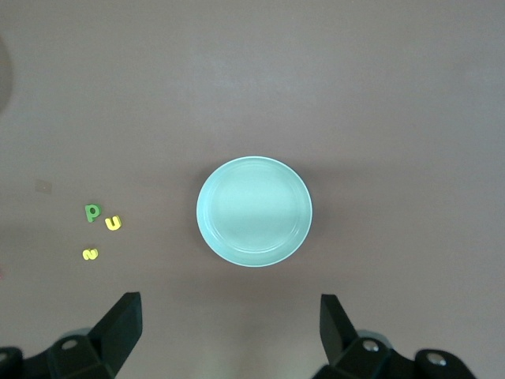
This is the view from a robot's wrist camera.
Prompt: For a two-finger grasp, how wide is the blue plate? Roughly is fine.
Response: 198 mm.

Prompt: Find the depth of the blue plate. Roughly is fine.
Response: 546 mm.

